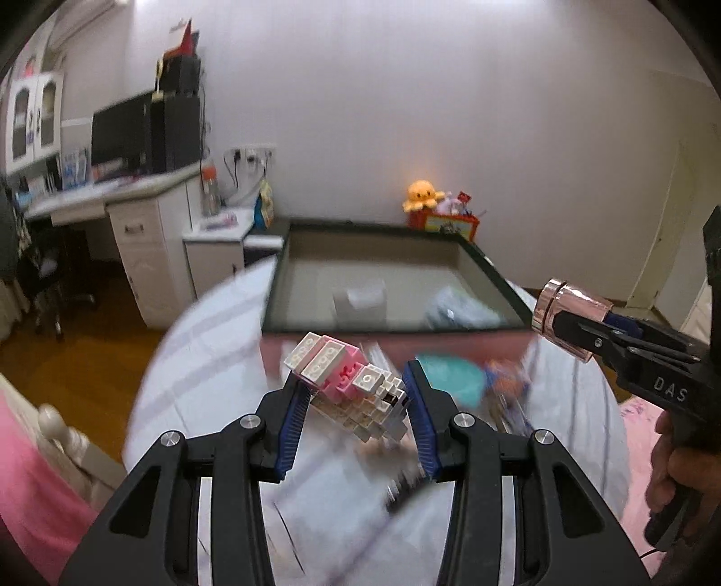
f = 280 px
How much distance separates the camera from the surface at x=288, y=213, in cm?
144.2 centimetres
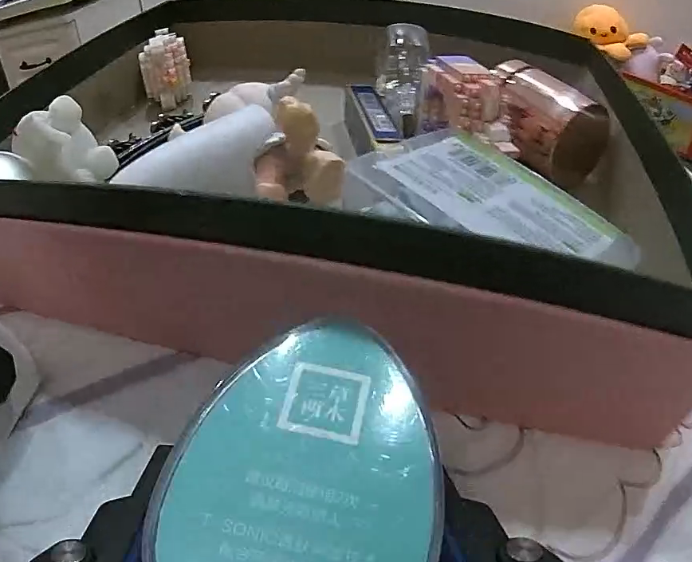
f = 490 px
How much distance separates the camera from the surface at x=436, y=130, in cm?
19.8 centimetres
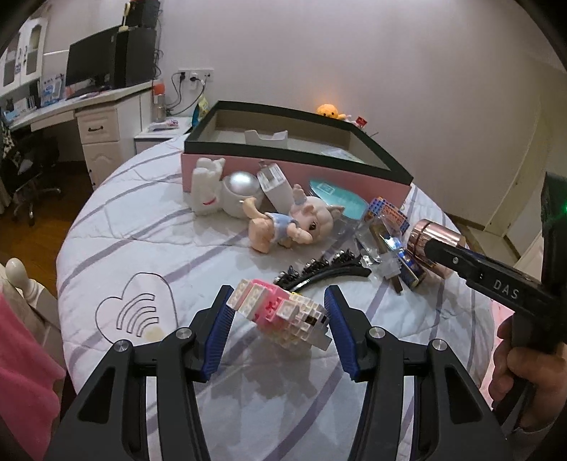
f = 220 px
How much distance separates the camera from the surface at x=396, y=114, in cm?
131.3 centimetres
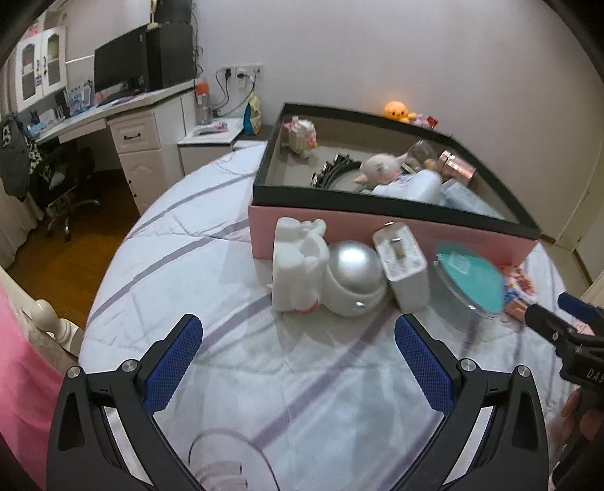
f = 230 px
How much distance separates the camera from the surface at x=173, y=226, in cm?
17.7 centimetres
